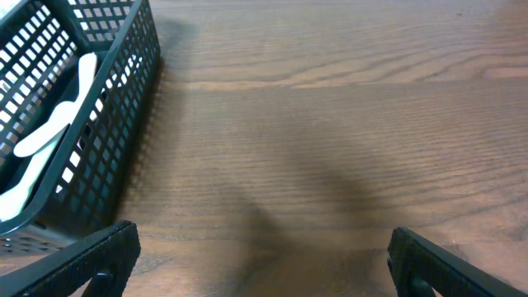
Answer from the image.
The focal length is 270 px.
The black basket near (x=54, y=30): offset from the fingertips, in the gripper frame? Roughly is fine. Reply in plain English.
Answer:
It's 245 millimeters left, 67 millimeters up and 266 millimeters forward in the gripper's frame.
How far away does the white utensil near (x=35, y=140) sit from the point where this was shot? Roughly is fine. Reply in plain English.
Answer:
Maybe 254 millimeters.
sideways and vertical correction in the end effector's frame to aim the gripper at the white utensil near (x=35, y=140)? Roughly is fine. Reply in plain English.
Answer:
Shift 217 millimeters left and 29 millimeters down.
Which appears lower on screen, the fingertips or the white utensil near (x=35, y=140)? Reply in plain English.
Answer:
The fingertips are lower in the 2D image.
